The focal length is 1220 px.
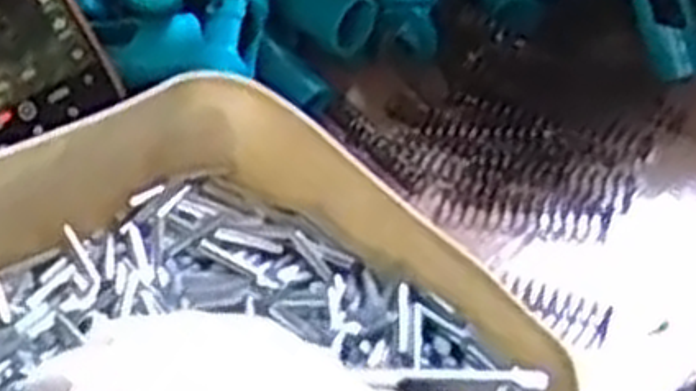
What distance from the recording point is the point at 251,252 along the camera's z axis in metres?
0.484

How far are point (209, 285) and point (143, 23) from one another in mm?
114

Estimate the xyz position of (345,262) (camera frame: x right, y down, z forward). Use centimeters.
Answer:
(-0.1, 2.5, 46.7)

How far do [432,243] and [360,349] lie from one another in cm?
4.7

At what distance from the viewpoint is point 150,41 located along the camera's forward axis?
500 millimetres

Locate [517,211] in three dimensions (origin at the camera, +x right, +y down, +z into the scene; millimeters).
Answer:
(74, 6, 540)

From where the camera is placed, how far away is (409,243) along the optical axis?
45.8 centimetres

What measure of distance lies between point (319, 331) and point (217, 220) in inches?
3.06

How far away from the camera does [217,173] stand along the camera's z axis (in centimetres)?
52.4

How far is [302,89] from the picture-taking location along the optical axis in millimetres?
570

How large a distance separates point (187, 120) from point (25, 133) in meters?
0.076

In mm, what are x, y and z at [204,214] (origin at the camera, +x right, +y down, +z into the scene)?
(-59, 7, 499)

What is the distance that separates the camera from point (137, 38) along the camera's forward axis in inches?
19.60

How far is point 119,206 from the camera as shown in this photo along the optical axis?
1.657 ft

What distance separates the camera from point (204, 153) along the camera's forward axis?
1.710 feet

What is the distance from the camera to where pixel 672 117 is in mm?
591

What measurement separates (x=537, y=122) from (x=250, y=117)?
0.136 metres
